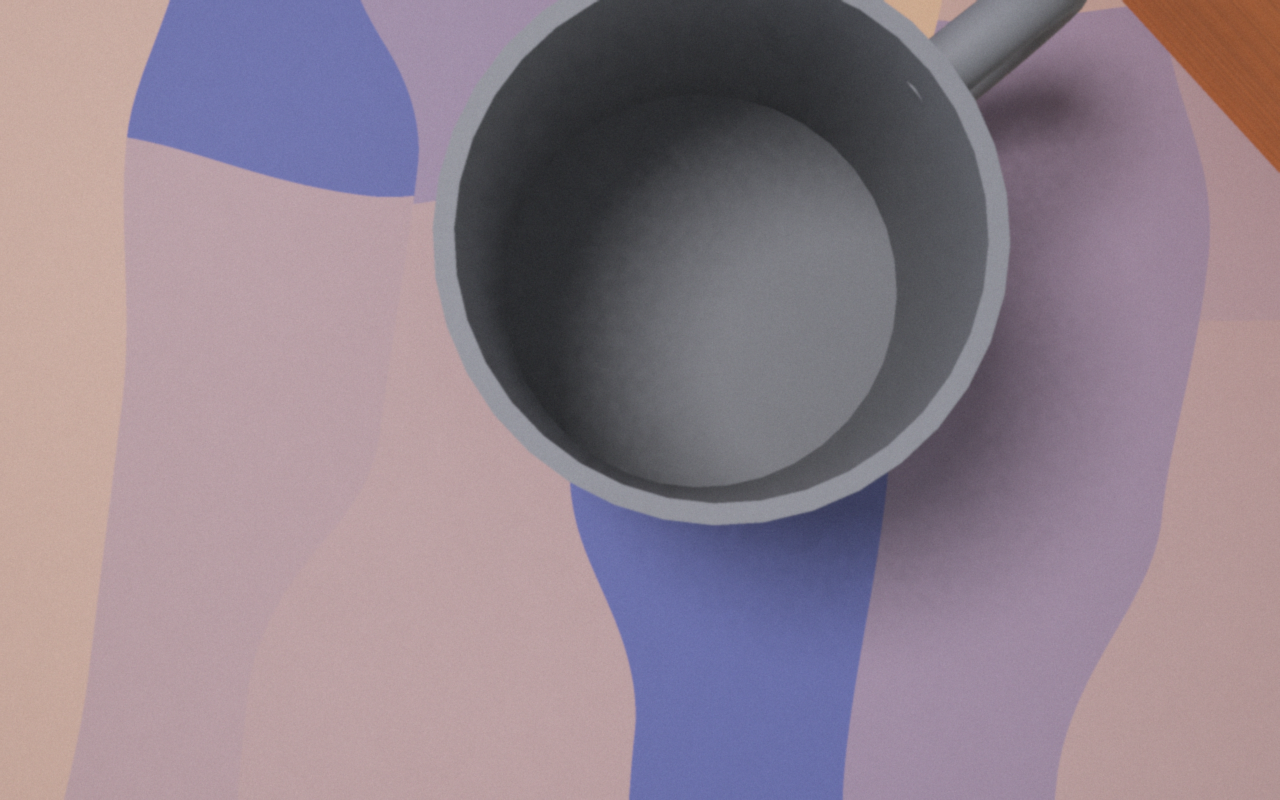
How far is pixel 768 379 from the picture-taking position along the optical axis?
276 millimetres

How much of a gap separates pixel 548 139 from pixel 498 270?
0.025 m

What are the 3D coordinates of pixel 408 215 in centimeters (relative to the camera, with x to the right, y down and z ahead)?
(-4.5, -3.5, 28.1)

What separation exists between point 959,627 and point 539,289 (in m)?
0.103

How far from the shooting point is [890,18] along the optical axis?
20.4cm

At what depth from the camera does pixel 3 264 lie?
11.05 inches

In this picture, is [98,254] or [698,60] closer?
[698,60]

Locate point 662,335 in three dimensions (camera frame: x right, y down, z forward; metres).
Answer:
(0.004, -0.012, 0.276)

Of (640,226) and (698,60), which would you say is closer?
(698,60)

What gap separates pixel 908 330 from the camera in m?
0.258

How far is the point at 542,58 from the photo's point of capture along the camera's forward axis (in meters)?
0.212

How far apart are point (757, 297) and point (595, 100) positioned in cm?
4.8

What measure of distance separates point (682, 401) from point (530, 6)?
82 mm

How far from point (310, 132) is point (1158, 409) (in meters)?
0.171

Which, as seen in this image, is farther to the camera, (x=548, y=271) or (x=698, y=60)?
(x=548, y=271)

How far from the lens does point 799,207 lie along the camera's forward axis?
277 millimetres

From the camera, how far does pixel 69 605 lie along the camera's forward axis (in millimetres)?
279

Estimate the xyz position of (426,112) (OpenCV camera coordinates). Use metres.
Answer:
(-0.041, -0.055, 0.282)

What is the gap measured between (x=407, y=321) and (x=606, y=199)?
45 millimetres

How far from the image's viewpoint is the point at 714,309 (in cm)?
27.6

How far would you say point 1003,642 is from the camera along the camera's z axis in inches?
10.97
